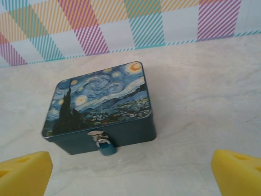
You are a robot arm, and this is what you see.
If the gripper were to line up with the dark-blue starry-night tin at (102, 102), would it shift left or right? left
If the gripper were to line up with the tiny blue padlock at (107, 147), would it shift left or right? left
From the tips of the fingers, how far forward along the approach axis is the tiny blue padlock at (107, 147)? about 12.8 centimeters
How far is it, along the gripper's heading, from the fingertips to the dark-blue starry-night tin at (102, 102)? about 15.7 centimeters
